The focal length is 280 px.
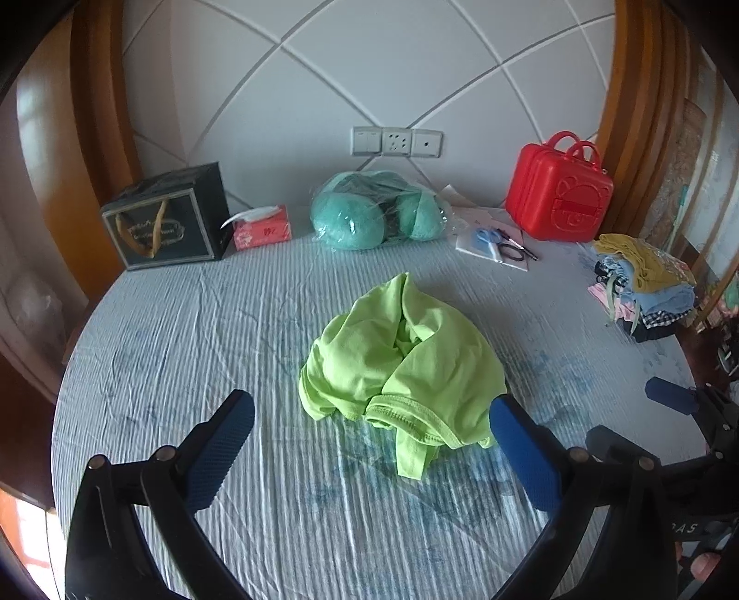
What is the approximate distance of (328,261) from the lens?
0.531 metres

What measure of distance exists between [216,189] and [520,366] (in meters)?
0.643

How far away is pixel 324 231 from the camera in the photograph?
0.510 metres

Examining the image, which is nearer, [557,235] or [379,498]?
[379,498]

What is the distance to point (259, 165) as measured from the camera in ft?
2.239

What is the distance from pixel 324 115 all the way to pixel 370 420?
720 mm

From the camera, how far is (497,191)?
0.840m

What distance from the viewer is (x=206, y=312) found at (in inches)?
17.11

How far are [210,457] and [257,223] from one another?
531 millimetres

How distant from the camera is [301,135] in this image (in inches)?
25.36

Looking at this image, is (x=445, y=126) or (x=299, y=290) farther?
(x=445, y=126)

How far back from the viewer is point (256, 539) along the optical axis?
22.0 centimetres

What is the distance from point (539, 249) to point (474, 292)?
0.299 metres

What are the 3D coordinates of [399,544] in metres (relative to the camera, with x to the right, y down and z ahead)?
(0.034, 0.251, 0.229)

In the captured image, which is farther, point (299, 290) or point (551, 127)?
point (551, 127)

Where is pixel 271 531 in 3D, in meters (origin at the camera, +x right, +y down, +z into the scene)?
(-0.105, 0.242, 0.229)

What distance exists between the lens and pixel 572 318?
45.9cm
